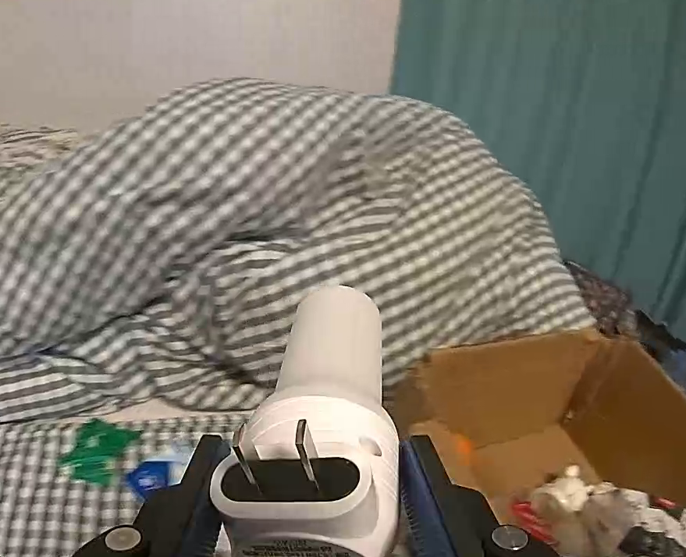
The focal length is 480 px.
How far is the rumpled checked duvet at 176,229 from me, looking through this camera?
Around 0.429m
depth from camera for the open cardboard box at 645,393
Around 0.415m
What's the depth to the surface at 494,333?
Around 0.574m
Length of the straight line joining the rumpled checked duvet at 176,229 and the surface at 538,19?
Around 1.477m
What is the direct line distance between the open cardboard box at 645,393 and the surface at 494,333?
Around 0.207m
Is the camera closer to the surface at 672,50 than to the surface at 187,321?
No
